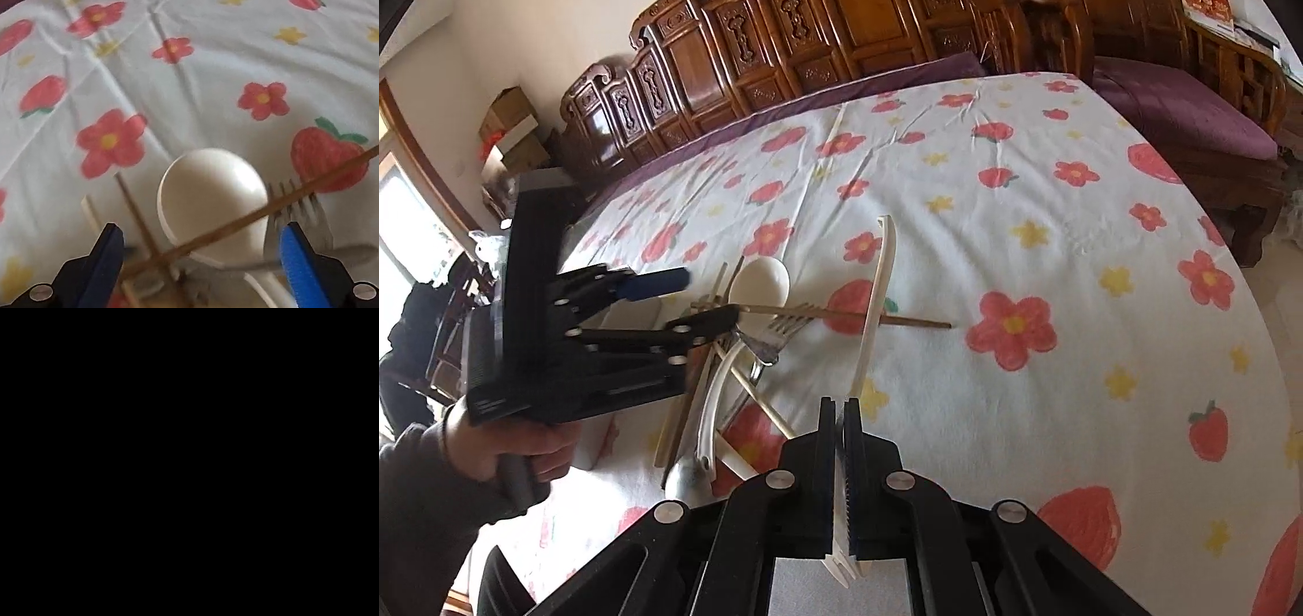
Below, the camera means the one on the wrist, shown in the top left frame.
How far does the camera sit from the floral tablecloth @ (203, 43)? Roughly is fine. In camera coordinates, the floral tablecloth @ (203, 43) has a depth of 26 cm.
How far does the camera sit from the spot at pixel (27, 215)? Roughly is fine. In camera coordinates, the spot at pixel (27, 215) has a depth of 20 cm.
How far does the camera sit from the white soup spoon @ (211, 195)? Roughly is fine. In camera coordinates, the white soup spoon @ (211, 195) has a depth of 17 cm.
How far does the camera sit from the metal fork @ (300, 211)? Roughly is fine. In camera coordinates, the metal fork @ (300, 211) has a depth of 17 cm.
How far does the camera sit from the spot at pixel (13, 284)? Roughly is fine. In camera coordinates, the spot at pixel (13, 284) has a depth of 17 cm.
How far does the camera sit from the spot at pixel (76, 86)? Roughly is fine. In camera coordinates, the spot at pixel (76, 86) has a depth of 26 cm.
